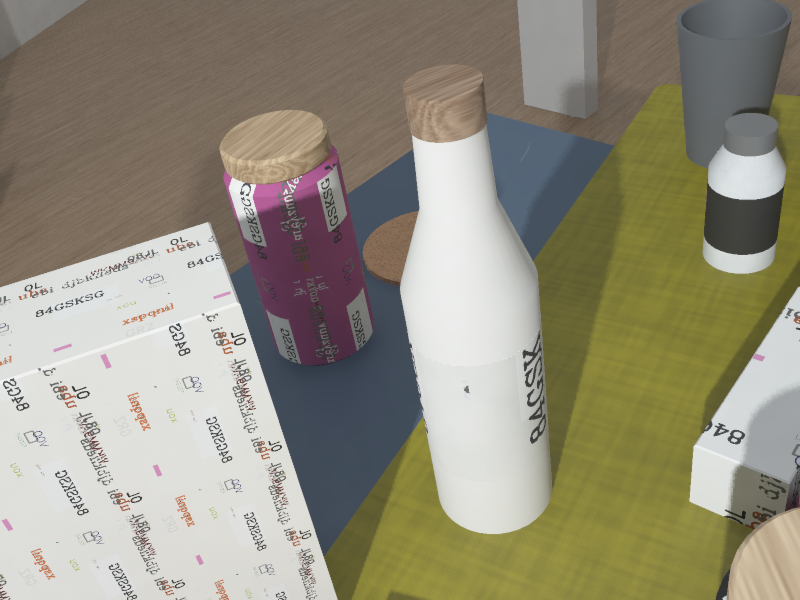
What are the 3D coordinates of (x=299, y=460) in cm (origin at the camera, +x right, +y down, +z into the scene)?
(-5.7, 9.1, 51.3)

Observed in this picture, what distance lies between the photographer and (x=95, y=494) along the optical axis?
1.098ft

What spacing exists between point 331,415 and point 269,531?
16.3cm

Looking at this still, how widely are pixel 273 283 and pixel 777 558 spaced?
324 millimetres

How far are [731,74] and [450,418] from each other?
36.4 cm

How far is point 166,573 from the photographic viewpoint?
37.0 centimetres

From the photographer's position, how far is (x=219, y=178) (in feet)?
7.66

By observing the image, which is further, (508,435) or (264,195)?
(264,195)

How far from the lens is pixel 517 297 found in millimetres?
372

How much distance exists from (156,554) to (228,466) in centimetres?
5.1

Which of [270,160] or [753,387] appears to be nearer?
[753,387]

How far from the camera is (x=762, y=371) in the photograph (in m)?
0.46

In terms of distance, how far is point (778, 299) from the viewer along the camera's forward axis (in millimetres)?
559

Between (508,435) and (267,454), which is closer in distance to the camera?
(267,454)

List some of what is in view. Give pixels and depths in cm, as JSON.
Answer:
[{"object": "jar", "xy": [298, 235], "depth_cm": 50.7}]

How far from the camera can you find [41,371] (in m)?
0.30

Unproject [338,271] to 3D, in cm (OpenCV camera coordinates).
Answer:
(-3.6, -1.7, 53.3)

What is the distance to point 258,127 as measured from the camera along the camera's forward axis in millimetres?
513
